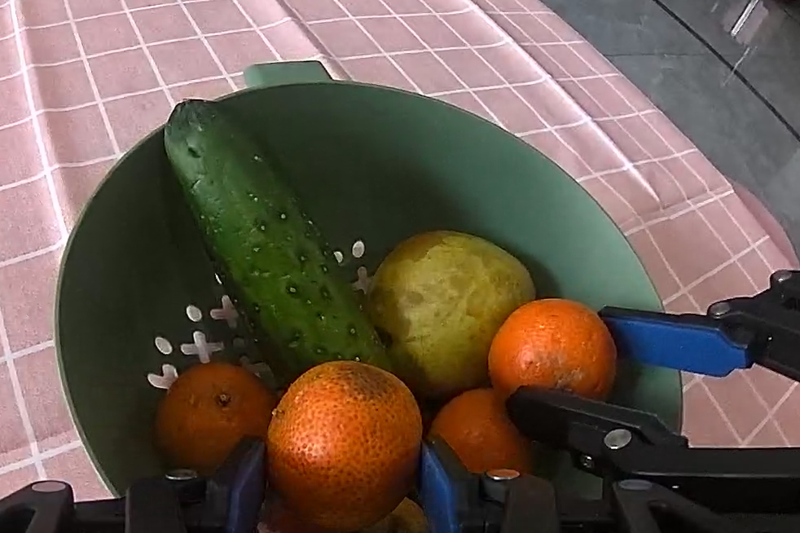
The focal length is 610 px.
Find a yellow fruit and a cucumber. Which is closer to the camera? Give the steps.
Yellow fruit: at (442, 291), depth ≈ 20.7 cm
Cucumber: at (279, 269), depth ≈ 18.3 cm
Compare the depths: 18.3 < 20.7
Closer to the camera: cucumber
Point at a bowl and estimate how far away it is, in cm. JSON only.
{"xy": [384, 165], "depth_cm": 24.0}
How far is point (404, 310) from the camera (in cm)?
21.0
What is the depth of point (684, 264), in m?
0.34
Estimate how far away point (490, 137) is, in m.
0.23
